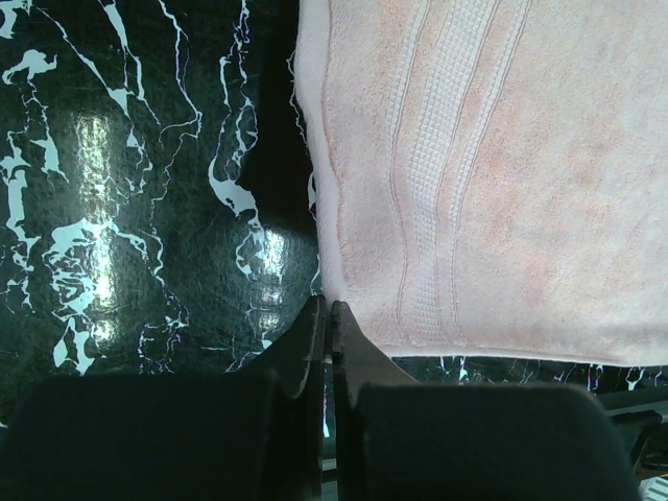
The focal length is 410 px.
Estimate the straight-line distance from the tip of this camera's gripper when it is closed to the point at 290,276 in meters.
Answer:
0.103

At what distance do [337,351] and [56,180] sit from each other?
17.5 centimetres

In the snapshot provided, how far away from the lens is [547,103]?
269 millimetres

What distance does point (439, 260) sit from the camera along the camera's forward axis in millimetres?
274

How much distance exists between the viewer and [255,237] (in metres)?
0.234

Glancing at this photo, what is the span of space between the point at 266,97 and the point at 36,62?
3.99 inches

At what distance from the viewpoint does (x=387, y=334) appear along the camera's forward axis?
266 mm

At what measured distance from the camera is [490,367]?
0.336 metres

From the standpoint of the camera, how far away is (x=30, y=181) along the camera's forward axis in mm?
189

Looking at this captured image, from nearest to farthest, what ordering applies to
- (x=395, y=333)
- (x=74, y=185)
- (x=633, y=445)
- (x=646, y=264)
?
1. (x=74, y=185)
2. (x=395, y=333)
3. (x=646, y=264)
4. (x=633, y=445)

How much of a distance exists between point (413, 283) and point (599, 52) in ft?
0.648

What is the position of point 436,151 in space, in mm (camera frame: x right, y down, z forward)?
(62, -63, 251)

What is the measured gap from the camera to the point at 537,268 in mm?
310

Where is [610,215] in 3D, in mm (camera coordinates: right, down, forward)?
(220, -31, 323)

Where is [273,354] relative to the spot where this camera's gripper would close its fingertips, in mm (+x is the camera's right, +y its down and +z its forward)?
(-12, 3, -59)

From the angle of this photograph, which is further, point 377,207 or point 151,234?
point 377,207

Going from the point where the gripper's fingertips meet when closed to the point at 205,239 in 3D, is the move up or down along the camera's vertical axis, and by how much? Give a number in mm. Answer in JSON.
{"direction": "up", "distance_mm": 28}

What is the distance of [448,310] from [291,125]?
0.535 feet

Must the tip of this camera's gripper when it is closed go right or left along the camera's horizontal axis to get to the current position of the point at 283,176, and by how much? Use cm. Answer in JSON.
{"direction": "left", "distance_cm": 2.7}

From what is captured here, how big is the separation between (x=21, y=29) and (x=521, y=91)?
267 mm

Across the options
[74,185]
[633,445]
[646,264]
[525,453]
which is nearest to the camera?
[525,453]

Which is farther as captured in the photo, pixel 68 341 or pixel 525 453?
pixel 68 341

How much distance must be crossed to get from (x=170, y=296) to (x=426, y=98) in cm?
18.6

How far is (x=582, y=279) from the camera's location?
333 mm

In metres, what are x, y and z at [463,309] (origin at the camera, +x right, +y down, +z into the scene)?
(0.092, 0.039, 0.291)

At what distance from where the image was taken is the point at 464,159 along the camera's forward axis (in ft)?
0.848

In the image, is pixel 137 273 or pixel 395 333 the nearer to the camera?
pixel 137 273
